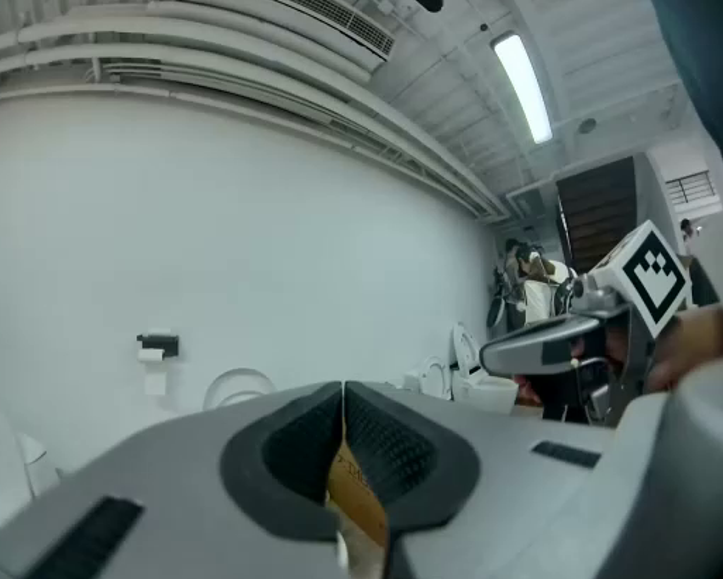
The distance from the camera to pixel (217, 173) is 94 centimeters.
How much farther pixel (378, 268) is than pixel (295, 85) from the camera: 66 centimeters.
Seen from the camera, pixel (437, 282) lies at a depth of 213 centimeters.
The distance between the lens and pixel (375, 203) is 171 centimeters.
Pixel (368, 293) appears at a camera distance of 151 centimeters.
